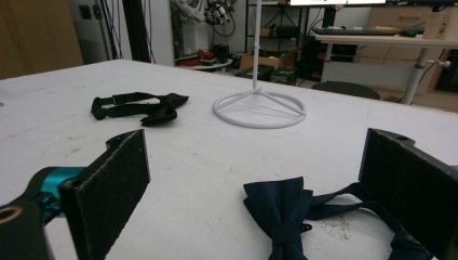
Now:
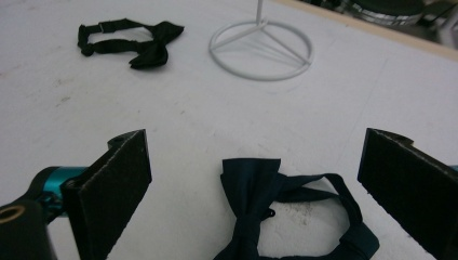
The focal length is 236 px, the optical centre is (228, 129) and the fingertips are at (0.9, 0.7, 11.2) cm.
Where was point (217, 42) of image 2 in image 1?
[220, 104]
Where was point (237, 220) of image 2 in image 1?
[272, 238]
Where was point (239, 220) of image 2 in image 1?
[276, 231]
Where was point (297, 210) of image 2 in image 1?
[333, 226]
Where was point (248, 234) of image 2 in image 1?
[290, 239]
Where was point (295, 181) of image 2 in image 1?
[322, 197]
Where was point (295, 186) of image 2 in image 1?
[324, 202]
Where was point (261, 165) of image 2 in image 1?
[285, 184]
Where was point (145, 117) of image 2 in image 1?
[157, 160]
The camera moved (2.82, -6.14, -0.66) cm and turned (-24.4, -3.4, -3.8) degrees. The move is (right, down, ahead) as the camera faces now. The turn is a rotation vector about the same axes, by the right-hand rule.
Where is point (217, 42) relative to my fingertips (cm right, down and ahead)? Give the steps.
Same point in image 1: (220, 104)
Lens distortion: small
Without the rotation = (220, 104) rotated by (24.4, 3.4, 3.8) degrees = (240, -10)
Shift in y = -10 - 42 = -52 px
Pixels from centre = -10 - 129 = -139 px
Depth = (focal length * move down - pixels from centre * move ahead) / shift = (236 * (-6.14) - (-139) * (-0.66)) / (-52) = (-1449.04 - 91.74) / (-52) = -1540.78 / (-52) = 29.6 cm
Right of the camera = (x - centre x) * depth / focal length = (217 - 228) * 29.6 / 236 = -1.4 cm
Down from the camera = (y - centre y) * depth / focal length = (42 - 129) * 29.6 / 236 = -10.9 cm
Offset = (right, down, depth) - fingertips = (-1.4, -10.9, 29.6) - (0.9, 0.7, 11.2) = (-2.3, -11.6, 18.4) cm
If I closed now, would that point be between the fingertips? no
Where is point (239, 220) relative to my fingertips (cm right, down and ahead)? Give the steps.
Same point in image 1: (276, 231)
Lens distortion: small
Without the rotation = (276, 231) rotated by (24.4, 3.4, 3.8) degrees = (283, 128)
Shift in y = 128 - 220 = -92 px
Pixels from centre = 128 - 129 = -1 px
Depth = (focal length * move down - pixels from centre * move ahead) / shift = (236 * (-6.14) - (-1) * (-0.66)) / (-92) = (-1449.04 - 0.66) / (-92) = -1449.7 / (-92) = 15.8 cm
Right of the camera = (x - centre x) * depth / focal length = (239 - 228) * 15.8 / 236 = 0.7 cm
Down from the camera = (y - centre y) * depth / focal length = (220 - 129) * 15.8 / 236 = 6.1 cm
Offset = (right, down, depth) - fingertips = (0.7, 6.1, 15.8) - (0.9, 0.7, 11.2) = (-0.2, 5.4, 4.6) cm
If I closed now, would that point be between the fingertips? no
